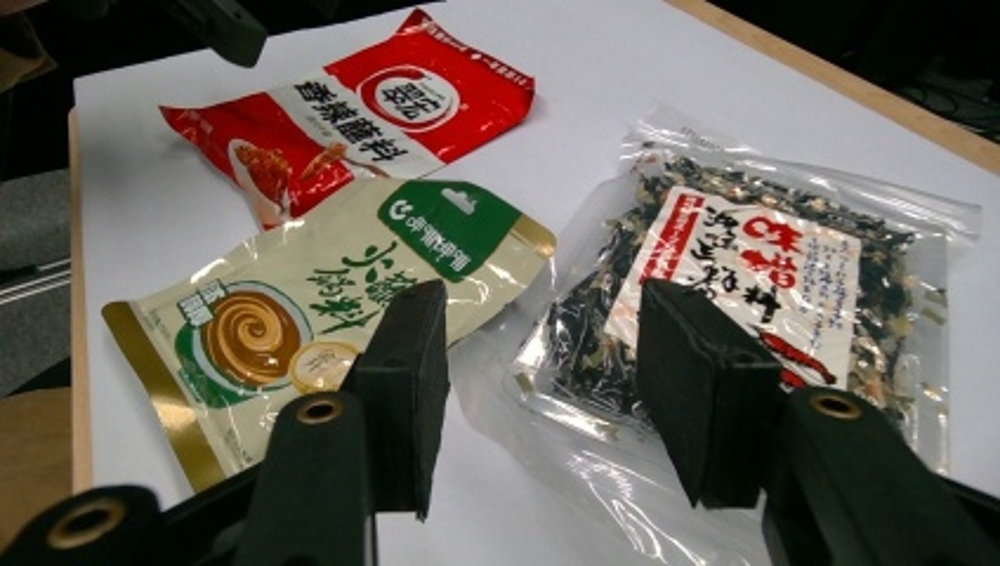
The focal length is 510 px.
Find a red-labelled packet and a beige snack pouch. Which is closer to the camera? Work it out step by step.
Red-labelled packet: at (404, 104), depth ≈ 37.1 cm
Beige snack pouch: at (248, 336), depth ≈ 23.5 cm
Depths: 23.5 < 37.1
Closer: beige snack pouch
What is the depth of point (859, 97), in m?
0.403
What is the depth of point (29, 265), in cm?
115.8
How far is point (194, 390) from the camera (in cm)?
21.6
